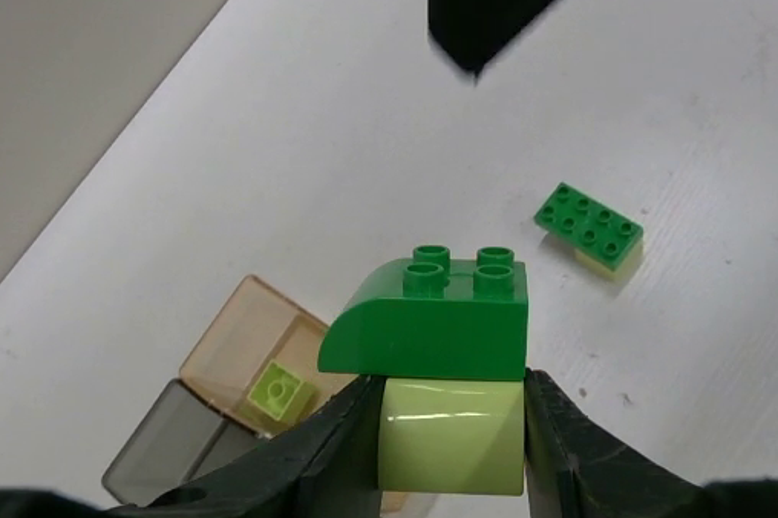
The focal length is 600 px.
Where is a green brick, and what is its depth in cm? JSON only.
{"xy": [432, 316], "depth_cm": 13.2}
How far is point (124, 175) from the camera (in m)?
0.535
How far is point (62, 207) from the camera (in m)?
0.543
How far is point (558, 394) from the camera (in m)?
0.123
